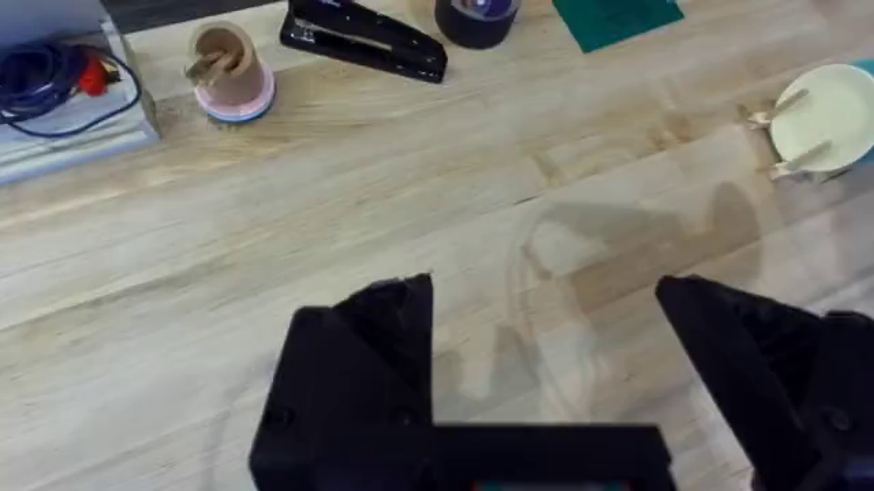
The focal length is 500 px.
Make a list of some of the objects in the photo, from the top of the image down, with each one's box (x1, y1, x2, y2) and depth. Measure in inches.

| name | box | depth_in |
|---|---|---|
| black stapler | [280, 0, 448, 83] | 20.5 |
| black tape roll | [436, 0, 519, 49] | 22.0 |
| brown tape roll | [187, 22, 265, 105] | 18.0 |
| dark blue cable | [0, 42, 142, 138] | 17.7 |
| wooden clothespin | [186, 50, 242, 86] | 17.9 |
| cream round lid | [770, 64, 874, 172] | 21.1 |
| wooden clothespin | [750, 89, 810, 130] | 23.7 |
| wooden clothespin | [770, 140, 833, 179] | 22.9 |

